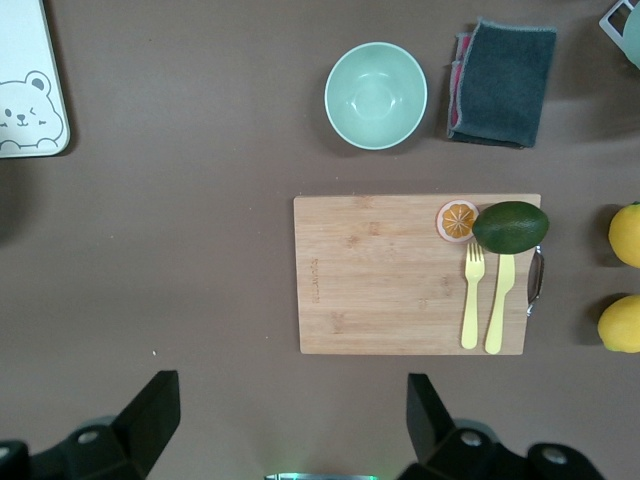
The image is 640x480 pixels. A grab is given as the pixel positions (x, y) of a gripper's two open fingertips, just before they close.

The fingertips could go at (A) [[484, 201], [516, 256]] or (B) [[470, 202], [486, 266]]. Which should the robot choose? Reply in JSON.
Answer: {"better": "A", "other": "slips"}

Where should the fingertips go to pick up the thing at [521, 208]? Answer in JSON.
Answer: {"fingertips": [[494, 257], [527, 195]]}

